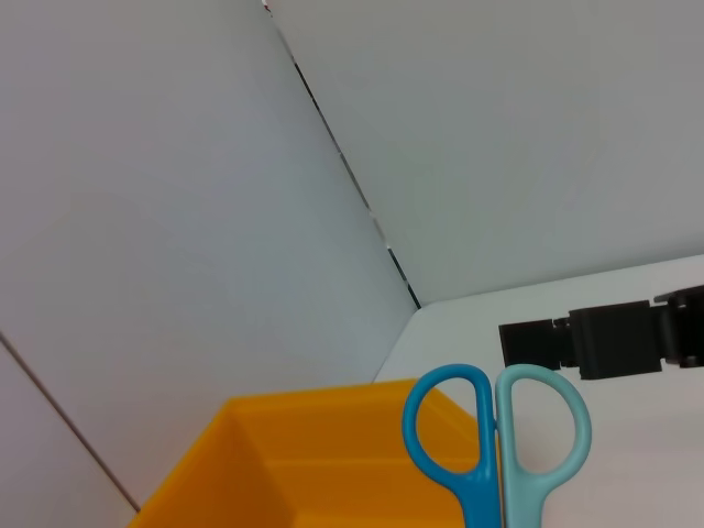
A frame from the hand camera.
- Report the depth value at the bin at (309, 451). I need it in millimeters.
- Its depth is about 481 mm.
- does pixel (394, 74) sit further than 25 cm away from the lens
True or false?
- true
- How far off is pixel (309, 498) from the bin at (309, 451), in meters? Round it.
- Approximately 0.05 m.
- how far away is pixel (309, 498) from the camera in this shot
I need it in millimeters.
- Pixel (309, 498) sits about 508 mm away.
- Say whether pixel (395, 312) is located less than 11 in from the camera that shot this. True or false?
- false
